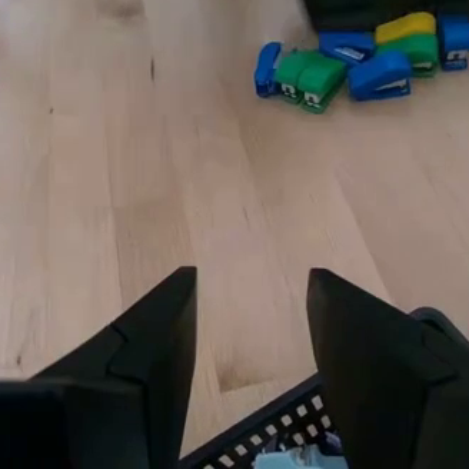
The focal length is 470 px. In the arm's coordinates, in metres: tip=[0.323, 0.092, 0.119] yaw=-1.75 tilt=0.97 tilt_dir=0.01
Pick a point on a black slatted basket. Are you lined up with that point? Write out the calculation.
Black slatted basket: at (293, 419)
Where the gripper would land if lowered vertically: (310, 401)
Error right in the picture: about -0.004 m
Error up in the picture: about -0.014 m
Picture right, in the arm's axes = (cos(yaw), sin(yaw)) = (cos(-1.75), sin(-1.75)) = (-0.178, -0.984)
Picture up, in the arm's axes = (-sin(yaw), cos(yaw)) = (0.984, -0.178)
Move = error right * picture right + error up * picture up = -0.004 * (-0.178, -0.984) + (-0.014) * (0.984, -0.178) = (-0.013, 0.006) m
Goal = tip + move = (0.323, 0.092) + (-0.013, 0.006) = (0.310, 0.098) m
Distance to move = sqrt((-0.013)^2 + 0.006^2) = 0.014 m
Lined up (within 0.02 m)? 0.014 < 0.02, so yes
